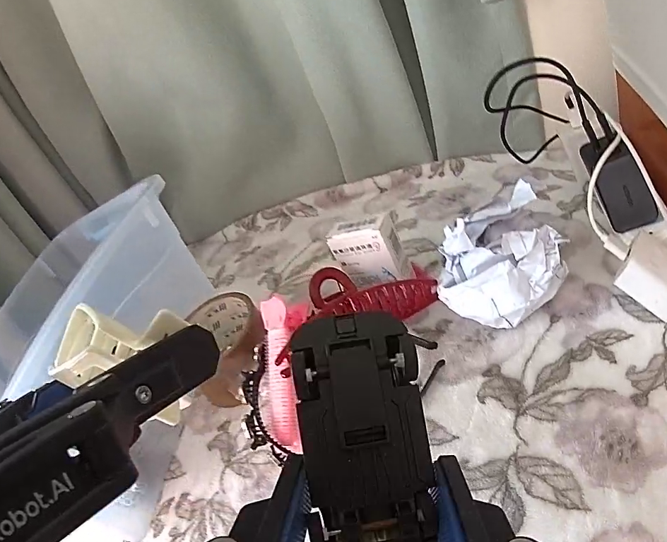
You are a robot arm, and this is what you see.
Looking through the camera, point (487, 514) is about 3.1 inches away.
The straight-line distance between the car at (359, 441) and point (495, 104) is 16.9 inches.
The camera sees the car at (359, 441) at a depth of 4.0 inches.
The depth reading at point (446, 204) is 17.0 inches.
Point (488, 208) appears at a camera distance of 10.8 inches.
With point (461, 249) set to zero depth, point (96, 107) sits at 7.7 inches.
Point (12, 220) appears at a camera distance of 18.4 inches.
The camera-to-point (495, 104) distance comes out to 16.8 inches.
